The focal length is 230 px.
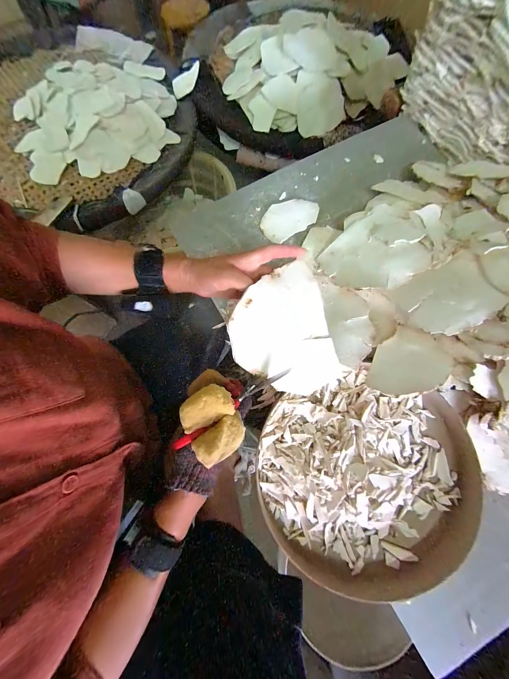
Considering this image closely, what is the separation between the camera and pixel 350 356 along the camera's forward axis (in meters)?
0.348

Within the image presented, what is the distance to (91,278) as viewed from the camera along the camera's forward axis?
29.4cm

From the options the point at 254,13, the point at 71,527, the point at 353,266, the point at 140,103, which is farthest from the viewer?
the point at 254,13

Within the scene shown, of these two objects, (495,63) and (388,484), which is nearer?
(388,484)

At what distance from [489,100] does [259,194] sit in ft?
1.411

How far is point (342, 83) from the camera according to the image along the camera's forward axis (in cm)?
78.4

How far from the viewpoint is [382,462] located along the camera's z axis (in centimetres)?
34.1

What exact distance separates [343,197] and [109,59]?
117.2 centimetres

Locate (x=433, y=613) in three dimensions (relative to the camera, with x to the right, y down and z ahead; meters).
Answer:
(0.259, 0.396, 0.336)

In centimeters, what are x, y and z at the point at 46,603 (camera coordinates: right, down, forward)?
(-13.9, 17.7, 15.6)

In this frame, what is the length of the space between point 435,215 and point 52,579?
604mm

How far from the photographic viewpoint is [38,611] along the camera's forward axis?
0.495 ft

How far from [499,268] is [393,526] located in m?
0.399

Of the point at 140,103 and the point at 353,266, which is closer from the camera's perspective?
the point at 353,266

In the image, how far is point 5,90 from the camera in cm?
88.2

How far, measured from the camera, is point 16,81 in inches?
36.28

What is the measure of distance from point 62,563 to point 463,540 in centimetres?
45.5

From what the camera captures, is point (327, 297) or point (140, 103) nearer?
point (327, 297)

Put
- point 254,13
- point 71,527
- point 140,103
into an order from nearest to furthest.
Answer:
point 71,527 → point 140,103 → point 254,13

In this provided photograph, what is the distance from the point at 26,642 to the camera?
14.2 centimetres

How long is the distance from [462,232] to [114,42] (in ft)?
4.720

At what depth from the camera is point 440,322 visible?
0.332m

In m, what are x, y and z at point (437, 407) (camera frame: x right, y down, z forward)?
(0.289, 0.107, 0.367)
